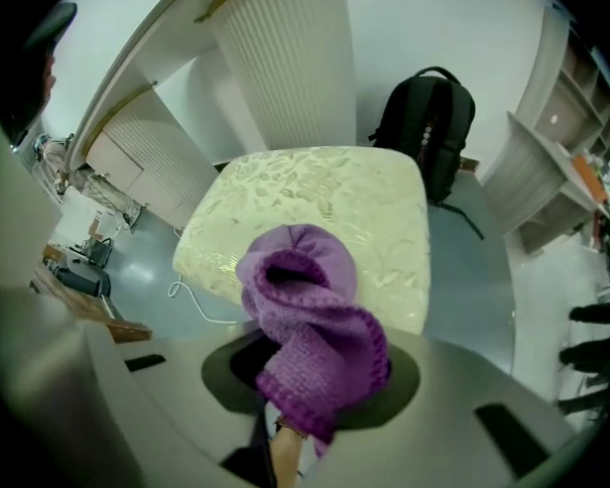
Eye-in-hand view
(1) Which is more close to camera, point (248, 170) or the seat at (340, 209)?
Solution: the seat at (340, 209)
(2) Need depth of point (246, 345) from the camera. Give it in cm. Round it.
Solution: 6 centimeters
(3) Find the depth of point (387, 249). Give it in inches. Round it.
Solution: 5 inches
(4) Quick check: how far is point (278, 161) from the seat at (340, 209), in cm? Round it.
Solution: 13 centimeters
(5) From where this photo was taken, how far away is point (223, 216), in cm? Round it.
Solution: 19 centimeters
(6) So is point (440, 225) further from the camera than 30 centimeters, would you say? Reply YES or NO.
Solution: YES
